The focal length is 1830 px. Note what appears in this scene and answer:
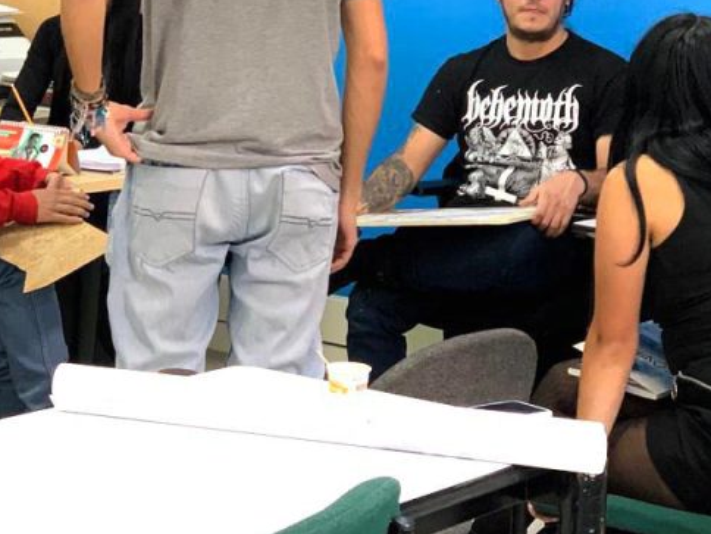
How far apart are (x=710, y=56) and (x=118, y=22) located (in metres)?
1.67

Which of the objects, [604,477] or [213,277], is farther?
[213,277]

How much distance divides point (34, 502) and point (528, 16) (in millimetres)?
2714

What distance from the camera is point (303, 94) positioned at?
289cm

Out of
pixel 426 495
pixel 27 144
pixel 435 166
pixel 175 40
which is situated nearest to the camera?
pixel 426 495

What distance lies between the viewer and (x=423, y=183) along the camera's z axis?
4814 mm

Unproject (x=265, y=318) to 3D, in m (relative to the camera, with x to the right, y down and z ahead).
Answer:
(-0.15, 0.08, 3.00)

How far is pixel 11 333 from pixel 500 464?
180 centimetres

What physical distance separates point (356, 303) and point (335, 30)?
1.50 meters

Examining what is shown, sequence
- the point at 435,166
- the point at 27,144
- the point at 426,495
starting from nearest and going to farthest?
the point at 426,495 < the point at 27,144 < the point at 435,166

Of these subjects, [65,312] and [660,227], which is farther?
[65,312]

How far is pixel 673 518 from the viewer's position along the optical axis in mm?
2890

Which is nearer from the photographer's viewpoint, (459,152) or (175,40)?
(175,40)

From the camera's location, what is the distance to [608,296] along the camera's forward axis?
3001 mm

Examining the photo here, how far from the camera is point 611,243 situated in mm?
2990

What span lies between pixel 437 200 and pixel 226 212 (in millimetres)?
2025

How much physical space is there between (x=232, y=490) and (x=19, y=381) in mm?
1841

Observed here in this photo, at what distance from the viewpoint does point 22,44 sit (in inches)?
211

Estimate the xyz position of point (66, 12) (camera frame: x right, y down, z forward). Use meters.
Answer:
(-0.45, -0.40, 2.82)

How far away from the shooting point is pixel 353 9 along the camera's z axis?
2.98m

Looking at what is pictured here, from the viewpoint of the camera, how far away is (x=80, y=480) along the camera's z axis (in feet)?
6.62

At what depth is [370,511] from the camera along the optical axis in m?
1.67

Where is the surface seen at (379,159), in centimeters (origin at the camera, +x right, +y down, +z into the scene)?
(7, -32, 539)
